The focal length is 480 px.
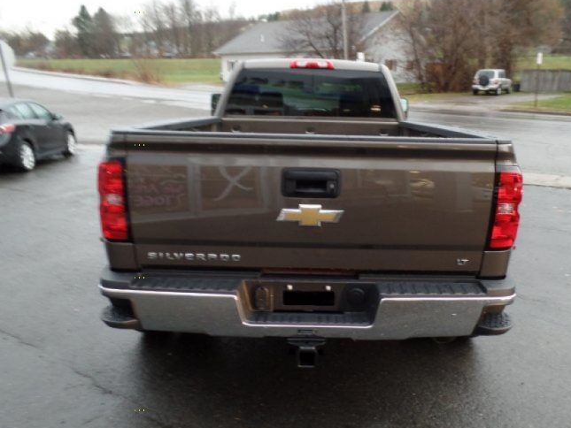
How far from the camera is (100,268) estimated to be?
5.26 meters

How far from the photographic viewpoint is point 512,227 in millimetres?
2626

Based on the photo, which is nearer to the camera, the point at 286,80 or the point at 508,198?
the point at 508,198

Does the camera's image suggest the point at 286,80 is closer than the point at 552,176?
Yes

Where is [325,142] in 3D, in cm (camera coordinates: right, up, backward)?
(21, 38, -257)

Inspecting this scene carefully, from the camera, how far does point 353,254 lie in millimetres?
2689

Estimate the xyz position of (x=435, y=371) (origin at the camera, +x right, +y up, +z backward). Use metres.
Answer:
(1.07, -1.12, -3.30)

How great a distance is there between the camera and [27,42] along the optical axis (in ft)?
198

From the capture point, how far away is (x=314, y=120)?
4.81m

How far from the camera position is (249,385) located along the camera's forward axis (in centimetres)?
315

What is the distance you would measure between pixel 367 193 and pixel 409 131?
81.8 inches

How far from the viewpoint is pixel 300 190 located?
2608mm

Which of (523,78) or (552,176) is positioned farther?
(523,78)

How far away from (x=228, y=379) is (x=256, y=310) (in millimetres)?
753

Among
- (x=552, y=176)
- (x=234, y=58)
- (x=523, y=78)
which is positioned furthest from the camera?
(x=234, y=58)

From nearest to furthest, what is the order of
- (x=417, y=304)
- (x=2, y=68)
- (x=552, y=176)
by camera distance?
(x=417, y=304) → (x=552, y=176) → (x=2, y=68)

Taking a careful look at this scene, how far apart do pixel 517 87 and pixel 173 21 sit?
164ft

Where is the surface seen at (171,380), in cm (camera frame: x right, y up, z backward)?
(-77, -113, -322)

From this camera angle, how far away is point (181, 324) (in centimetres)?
268

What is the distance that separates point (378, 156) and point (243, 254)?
928 millimetres

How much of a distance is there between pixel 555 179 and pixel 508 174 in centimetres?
805

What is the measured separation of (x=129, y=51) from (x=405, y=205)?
2542 inches

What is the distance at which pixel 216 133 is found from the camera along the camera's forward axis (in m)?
2.63
